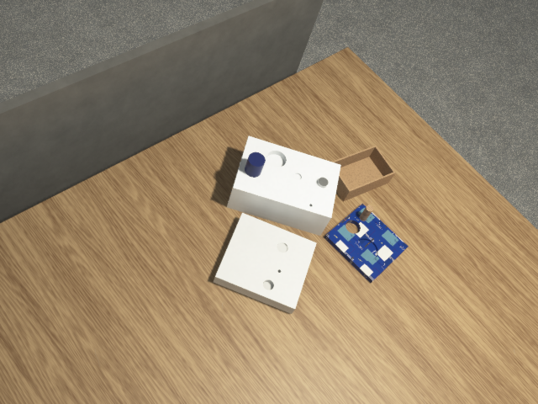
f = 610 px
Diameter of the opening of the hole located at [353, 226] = 29 mm
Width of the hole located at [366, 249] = 46 mm
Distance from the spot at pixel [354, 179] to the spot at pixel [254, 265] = 304 mm
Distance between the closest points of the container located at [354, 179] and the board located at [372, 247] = 23 mm
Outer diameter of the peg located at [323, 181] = 19 mm
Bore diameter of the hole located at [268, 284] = 19 mm
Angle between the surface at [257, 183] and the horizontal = 0 deg
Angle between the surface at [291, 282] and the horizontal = 0 deg
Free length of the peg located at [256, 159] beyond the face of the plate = 34 mm
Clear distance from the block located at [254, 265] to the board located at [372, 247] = 34 mm
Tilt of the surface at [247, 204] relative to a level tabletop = 90 deg
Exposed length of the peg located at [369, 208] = 37 mm
